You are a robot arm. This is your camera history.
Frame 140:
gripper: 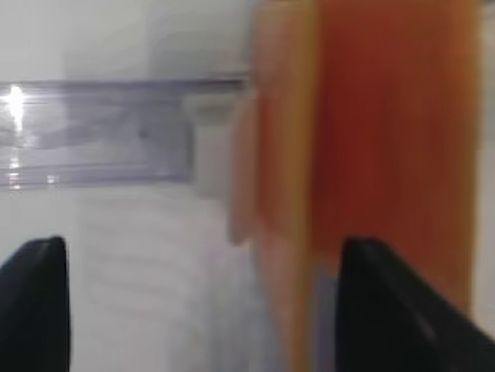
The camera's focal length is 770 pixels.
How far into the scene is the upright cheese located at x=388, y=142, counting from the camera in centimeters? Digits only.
19.6

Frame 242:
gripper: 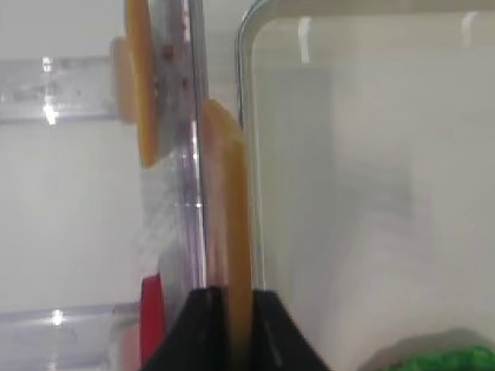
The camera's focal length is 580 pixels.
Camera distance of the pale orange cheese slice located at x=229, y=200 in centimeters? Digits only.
10.3

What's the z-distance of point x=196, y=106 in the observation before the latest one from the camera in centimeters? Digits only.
25.2

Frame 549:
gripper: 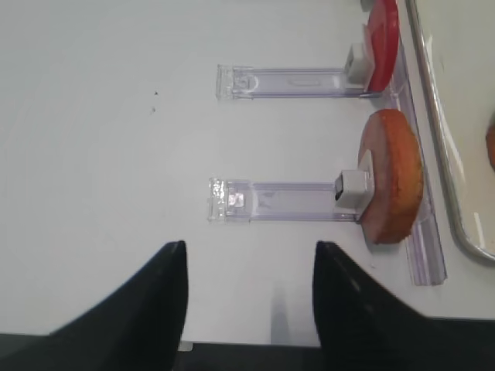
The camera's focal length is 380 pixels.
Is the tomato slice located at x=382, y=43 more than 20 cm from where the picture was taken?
yes

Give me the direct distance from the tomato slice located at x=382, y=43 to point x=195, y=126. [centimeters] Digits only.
18.1

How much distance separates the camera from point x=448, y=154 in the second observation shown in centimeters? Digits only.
33.4

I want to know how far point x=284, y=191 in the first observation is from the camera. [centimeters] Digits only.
17.7

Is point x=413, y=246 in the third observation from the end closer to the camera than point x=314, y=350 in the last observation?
yes

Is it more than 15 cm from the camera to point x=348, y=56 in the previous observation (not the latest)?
yes

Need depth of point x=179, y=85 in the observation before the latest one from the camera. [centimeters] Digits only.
30.6

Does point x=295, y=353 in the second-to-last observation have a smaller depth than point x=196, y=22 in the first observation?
yes

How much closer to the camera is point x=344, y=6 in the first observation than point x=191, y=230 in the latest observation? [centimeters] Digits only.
11.6

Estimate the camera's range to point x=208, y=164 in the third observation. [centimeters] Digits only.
34.6

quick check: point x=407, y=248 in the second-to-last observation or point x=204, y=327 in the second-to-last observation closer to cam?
point x=204, y=327 in the second-to-last observation

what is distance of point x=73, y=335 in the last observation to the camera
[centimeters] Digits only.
6.8

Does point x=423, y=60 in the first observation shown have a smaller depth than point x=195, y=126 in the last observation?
yes

